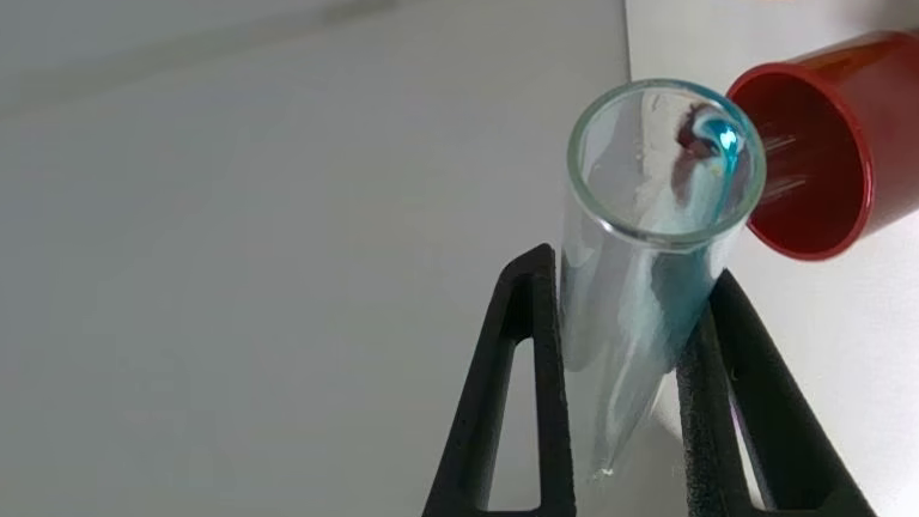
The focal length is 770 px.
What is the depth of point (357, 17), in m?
0.416
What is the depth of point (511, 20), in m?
0.465
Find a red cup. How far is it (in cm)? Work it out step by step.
Pixel: (872, 111)
Opposite edges: (841, 45), (891, 220)
Span in the image = sqrt((891 - 841)^2 + (220 - 45)^2) = 182 px
Physical span ≈ 7.3 cm
Distance = focal length * physical span / span in the image = 770 * 7.3 / 182 = 30.9 cm
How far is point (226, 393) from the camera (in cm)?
46.4
